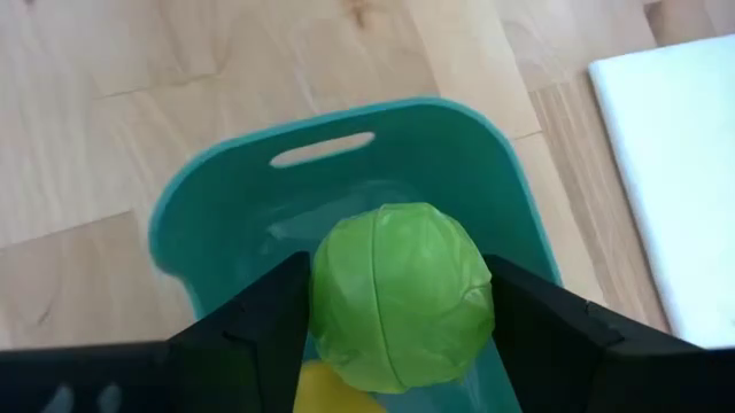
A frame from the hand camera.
From the camera, how far is the lime green ball at pixel x=400, y=291?
Options: 143 mm | 93 mm
93 mm
So how far away from us is the teal tub at pixel x=230, y=188 in this picture?
Options: 29 mm | 115 mm | 57 mm
115 mm
Depth-wise, point x=365, y=219 or point x=701, y=238: which comes first?
Options: point x=365, y=219 | point x=701, y=238
point x=365, y=219
What's the camera depth reading for point x=337, y=169?
Options: 228 mm | 141 mm | 370 mm
141 mm
What's the z-distance of point x=93, y=121 from the camera?
Options: 65 mm | 143 mm
143 mm
What distance is point x=678, y=176 from the camera at?
Options: 316 mm | 194 mm
194 mm
